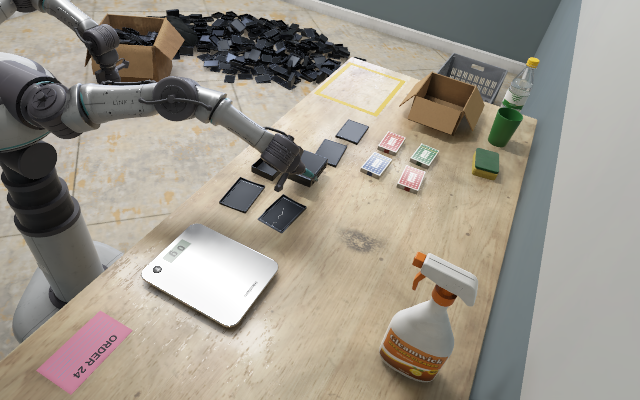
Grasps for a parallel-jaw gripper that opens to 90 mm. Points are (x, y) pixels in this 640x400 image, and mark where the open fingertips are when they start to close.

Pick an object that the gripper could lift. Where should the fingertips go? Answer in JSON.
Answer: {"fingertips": [[470, 160], [498, 176]]}

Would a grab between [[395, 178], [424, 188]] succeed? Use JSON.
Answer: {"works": true}

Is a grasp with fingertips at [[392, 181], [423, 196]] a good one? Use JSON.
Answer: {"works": true}

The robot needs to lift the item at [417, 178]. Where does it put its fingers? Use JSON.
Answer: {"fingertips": [[397, 175], [424, 186]]}

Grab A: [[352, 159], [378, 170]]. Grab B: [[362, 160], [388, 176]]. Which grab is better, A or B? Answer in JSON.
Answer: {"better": "B", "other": "finger_hits_object"}

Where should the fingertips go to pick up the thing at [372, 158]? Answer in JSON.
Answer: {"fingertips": [[363, 161], [389, 172]]}

